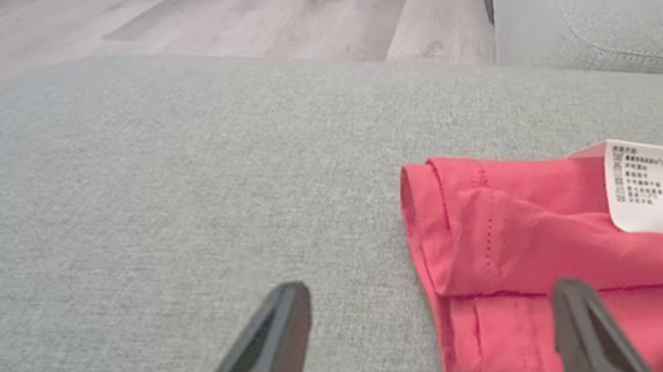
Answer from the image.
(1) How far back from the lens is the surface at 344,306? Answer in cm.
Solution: Approx. 20.5 centimeters
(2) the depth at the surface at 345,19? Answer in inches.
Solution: Approx. 70.7 inches
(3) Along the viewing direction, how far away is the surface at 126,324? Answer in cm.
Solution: Approx. 20.7 centimeters
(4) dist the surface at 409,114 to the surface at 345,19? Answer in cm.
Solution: Approx. 152.9 centimeters
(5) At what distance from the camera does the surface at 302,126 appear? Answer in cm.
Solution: Approx. 32.4 centimeters
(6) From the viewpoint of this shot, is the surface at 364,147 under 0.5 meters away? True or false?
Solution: True
